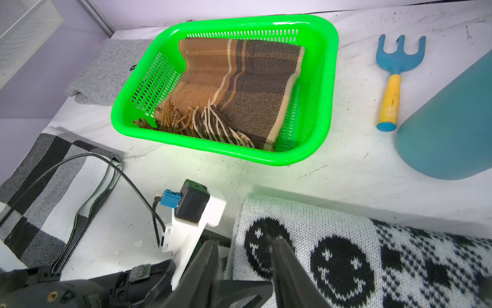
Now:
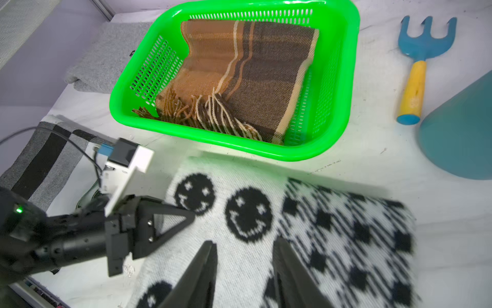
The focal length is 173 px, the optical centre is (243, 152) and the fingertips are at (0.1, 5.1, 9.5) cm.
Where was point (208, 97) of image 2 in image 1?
[204, 108]
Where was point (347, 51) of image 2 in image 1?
[329, 67]
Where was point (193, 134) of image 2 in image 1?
[190, 143]
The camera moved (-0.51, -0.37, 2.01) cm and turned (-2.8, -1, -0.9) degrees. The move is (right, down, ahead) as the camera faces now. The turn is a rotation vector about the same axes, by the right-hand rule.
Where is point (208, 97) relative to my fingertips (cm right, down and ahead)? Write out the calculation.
Match in image 1: (204, 108)
Lens distortion: small
Without the rotation = (204, 108) rotated by (2.8, 1, 0.9) degrees = (207, 98)
Disparity in x = 207 - 208 = -1 px, too small to triangulate
Estimated depth ≈ 30.8 cm
Right of the camera ≈ -6.2 cm
Down from the camera ≈ -9.1 cm
From the fingertips = (right, down, depth) - fingertips = (-6.2, -9.1, 30.8) - (0.1, 5.1, 9.5) = (-6.3, -14.2, 21.3) cm
Between the fingers? no
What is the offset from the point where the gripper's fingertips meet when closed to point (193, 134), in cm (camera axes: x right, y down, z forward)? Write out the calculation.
Match in image 1: (190, 143)
Lens distortion: small
Without the rotation = (190, 143) rotated by (2.8, 1, 0.9) degrees = (193, 134)
Disparity in x = 193 - 193 = 0 px, too small to triangulate
Estimated depth ≈ 22.4 cm
Right of the camera ≈ -6.4 cm
Down from the camera ≈ -2.1 cm
From the fingertips = (right, down, depth) - fingertips = (-6.4, -2.1, 22.4) - (0.1, 5.1, 9.5) = (-6.5, -7.2, 12.9) cm
Between the fingers? no
